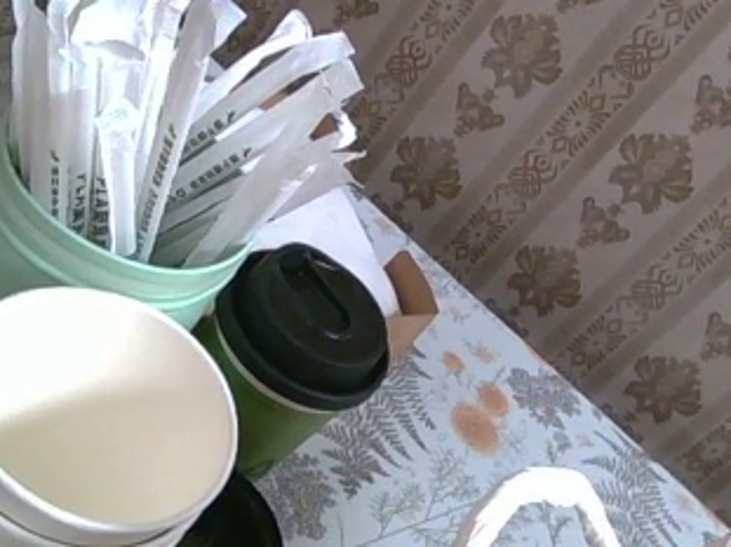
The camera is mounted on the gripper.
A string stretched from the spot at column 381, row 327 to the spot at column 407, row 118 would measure 0.386 m.
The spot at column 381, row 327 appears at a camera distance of 0.444 m.
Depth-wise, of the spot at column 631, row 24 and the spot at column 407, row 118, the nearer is the spot at column 631, row 24.
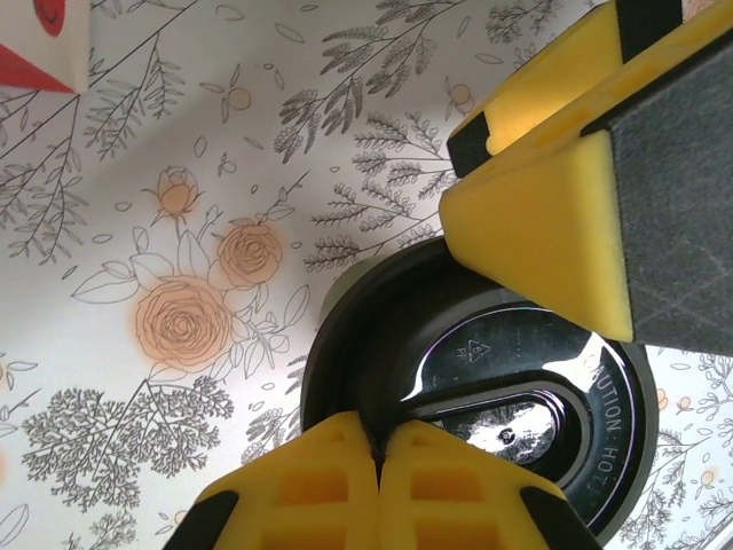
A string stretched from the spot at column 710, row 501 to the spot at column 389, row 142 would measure 0.293 m.
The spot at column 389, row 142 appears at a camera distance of 0.202 m.
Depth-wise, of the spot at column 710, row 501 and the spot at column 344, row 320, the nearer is the spot at column 344, row 320.
